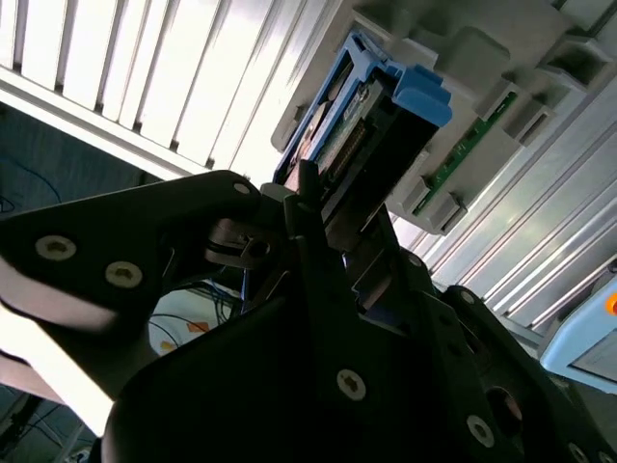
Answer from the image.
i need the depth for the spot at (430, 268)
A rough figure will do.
roughly 444 millimetres
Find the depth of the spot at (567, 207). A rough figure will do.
roughly 390 millimetres
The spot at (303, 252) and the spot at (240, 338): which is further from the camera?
the spot at (303, 252)
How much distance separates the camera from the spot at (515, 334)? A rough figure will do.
roughly 491 millimetres
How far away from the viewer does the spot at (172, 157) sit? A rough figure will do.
roughly 396 millimetres
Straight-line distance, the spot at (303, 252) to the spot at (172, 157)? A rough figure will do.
roughly 342 millimetres
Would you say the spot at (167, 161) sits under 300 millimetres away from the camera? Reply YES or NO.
NO
